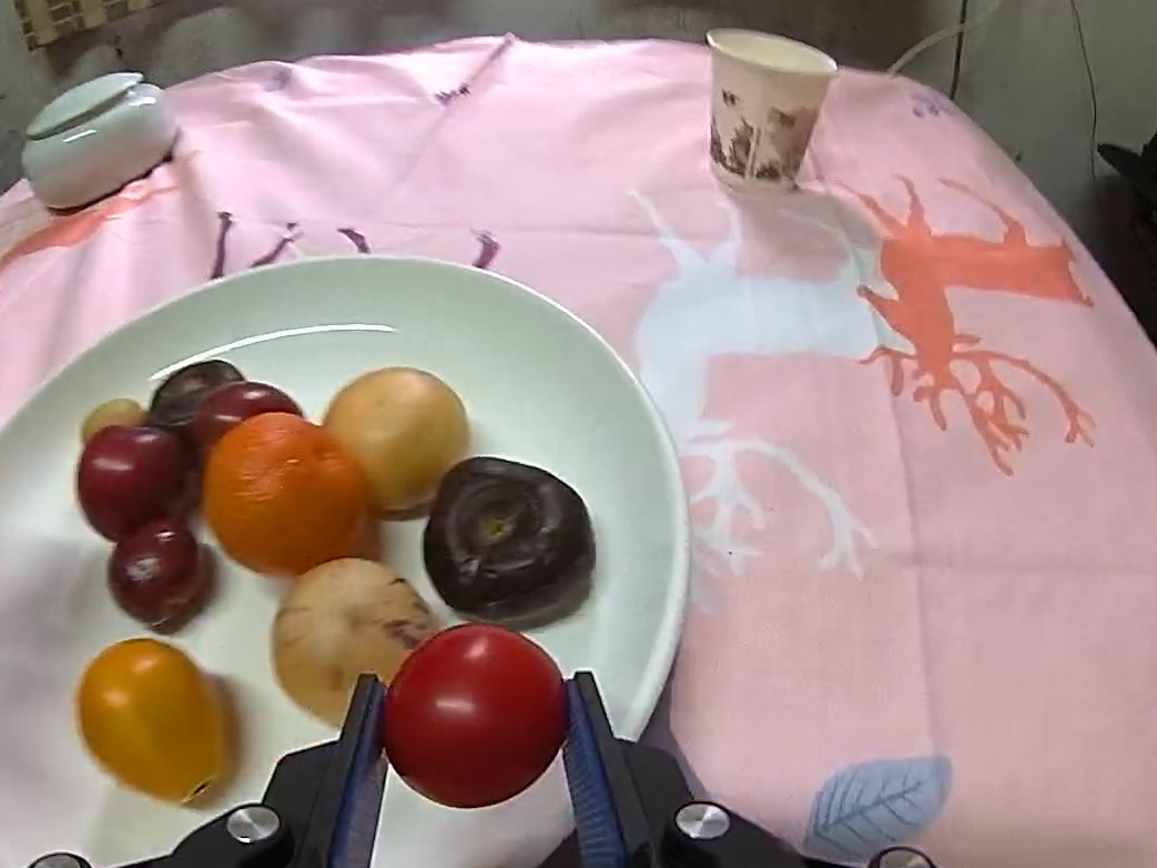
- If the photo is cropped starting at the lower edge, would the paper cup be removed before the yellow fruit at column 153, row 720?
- no
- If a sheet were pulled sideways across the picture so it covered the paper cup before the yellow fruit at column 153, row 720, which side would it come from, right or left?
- right
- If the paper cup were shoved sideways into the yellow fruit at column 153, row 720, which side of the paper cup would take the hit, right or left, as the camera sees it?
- left
